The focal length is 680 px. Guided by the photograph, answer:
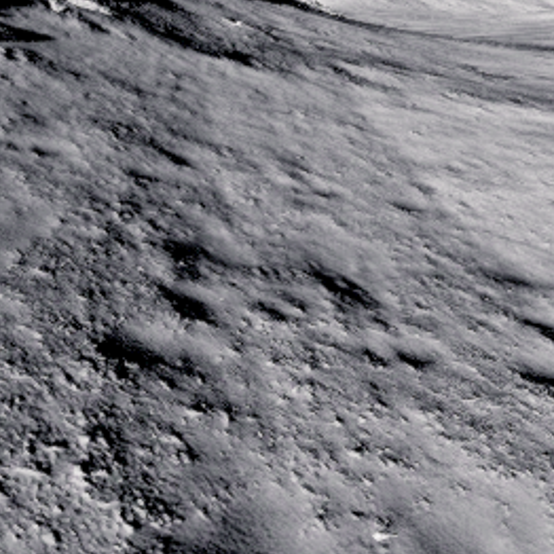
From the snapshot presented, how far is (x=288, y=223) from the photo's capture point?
934 cm

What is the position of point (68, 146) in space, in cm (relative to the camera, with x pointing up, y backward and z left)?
(197, -989, 305)

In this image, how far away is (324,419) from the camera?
19.6 feet

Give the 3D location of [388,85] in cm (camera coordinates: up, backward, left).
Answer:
(534, -1796, -309)

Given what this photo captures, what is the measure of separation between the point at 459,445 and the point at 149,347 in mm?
2827

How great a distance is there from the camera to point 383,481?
5.48 m

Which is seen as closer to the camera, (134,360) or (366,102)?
(134,360)

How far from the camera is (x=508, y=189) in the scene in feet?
38.3

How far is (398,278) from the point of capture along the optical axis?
27.7 ft

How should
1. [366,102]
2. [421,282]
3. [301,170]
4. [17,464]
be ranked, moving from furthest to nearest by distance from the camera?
[366,102], [301,170], [421,282], [17,464]

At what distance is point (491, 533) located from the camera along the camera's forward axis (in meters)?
5.21

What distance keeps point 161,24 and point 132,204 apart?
1260 cm

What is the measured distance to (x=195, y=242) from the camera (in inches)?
327

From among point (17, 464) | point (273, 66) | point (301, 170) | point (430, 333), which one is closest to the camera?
point (17, 464)

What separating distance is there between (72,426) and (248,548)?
1.57 m

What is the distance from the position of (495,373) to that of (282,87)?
10.7 meters

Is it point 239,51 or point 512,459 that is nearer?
point 512,459

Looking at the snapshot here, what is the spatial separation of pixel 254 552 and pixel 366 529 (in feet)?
2.76

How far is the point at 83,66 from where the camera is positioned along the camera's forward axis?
13.6m

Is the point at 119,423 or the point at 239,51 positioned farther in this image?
the point at 239,51

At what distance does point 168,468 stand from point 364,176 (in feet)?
24.2

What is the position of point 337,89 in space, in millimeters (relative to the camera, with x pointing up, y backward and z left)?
(4896, -16884, -1576)

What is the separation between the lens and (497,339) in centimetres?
758
